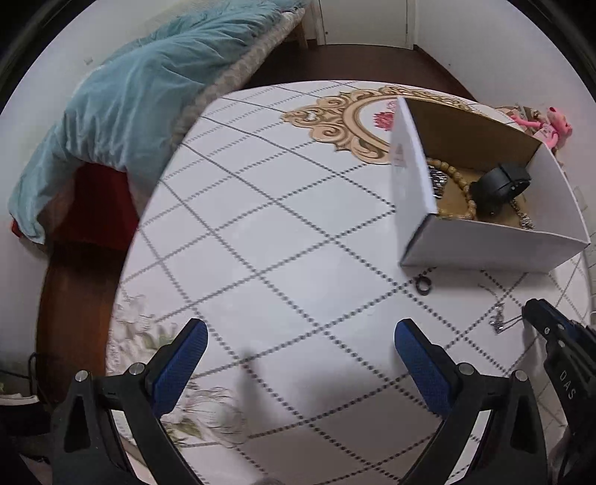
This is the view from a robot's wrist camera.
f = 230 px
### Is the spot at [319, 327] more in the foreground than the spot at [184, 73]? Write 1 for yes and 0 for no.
1

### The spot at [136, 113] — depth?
199 mm

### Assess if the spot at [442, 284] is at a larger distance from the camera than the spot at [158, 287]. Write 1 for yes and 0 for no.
0

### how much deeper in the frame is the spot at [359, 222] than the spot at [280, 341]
28 mm

